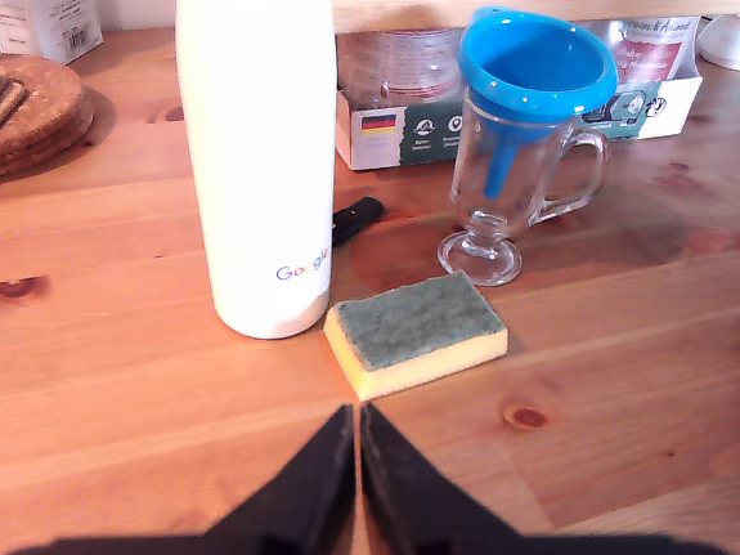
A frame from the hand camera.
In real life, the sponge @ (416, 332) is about 3.4 in long.
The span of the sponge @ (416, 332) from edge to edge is 2.2 in.
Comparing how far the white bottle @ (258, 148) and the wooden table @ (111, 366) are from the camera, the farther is the wooden table.
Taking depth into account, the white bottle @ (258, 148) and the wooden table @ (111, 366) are 5.9 in apart.
